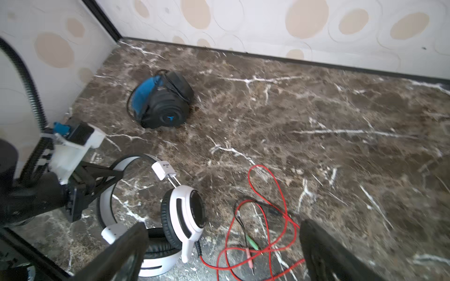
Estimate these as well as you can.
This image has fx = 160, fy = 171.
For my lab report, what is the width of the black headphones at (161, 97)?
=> 17.5 centimeters
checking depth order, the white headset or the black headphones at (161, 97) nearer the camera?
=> the white headset
